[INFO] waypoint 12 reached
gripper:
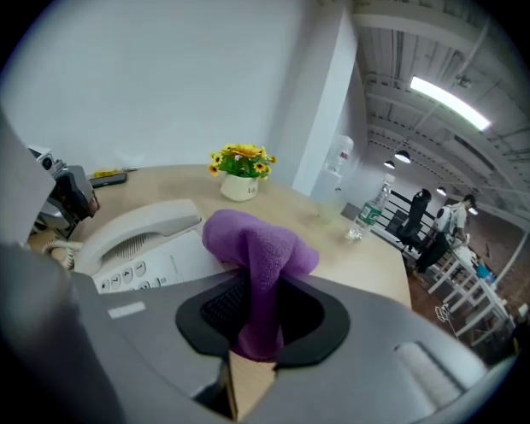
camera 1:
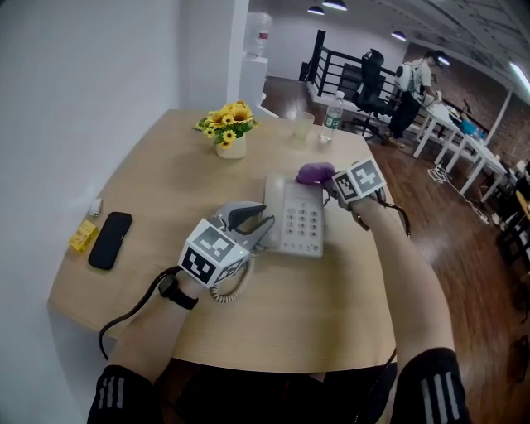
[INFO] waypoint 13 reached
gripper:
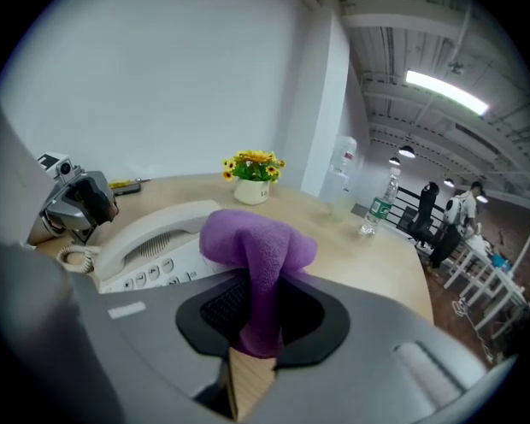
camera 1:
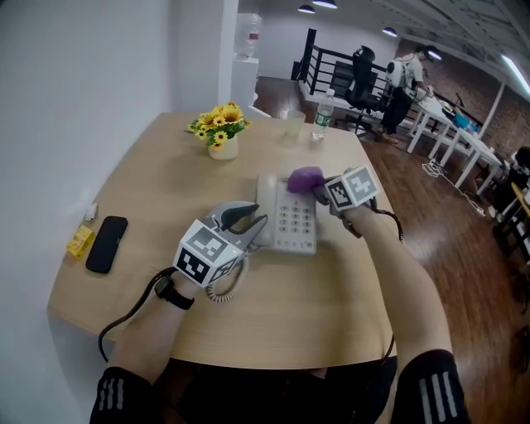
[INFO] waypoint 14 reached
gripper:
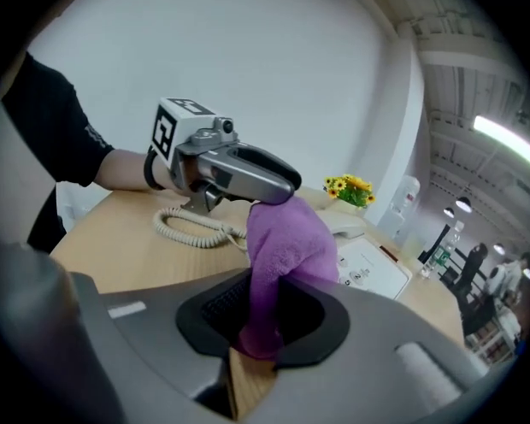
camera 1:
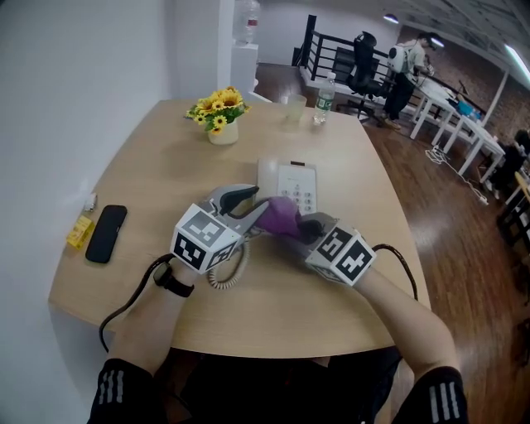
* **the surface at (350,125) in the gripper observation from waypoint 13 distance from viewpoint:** 2.084 m
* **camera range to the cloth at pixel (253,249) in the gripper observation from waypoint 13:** 0.098 m
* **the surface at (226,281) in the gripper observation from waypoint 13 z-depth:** 0.080 m
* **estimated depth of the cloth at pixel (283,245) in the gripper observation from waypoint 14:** 0.097 m
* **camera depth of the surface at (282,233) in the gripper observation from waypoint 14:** 0.101 m
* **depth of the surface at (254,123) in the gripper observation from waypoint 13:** 0.756 m
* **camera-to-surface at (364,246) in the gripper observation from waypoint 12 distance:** 0.352 m
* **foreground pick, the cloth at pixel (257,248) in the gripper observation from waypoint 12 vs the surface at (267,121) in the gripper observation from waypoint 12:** the cloth at pixel (257,248) in the gripper observation from waypoint 12
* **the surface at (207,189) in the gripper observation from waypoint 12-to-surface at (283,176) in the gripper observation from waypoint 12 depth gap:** 0.640 m
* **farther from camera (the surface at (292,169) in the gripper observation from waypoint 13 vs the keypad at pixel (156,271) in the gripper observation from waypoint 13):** the surface at (292,169) in the gripper observation from waypoint 13
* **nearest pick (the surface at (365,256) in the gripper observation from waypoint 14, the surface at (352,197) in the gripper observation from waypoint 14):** the surface at (365,256) in the gripper observation from waypoint 14
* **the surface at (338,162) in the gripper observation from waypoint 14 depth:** 0.855 m
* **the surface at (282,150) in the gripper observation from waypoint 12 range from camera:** 1.014 m
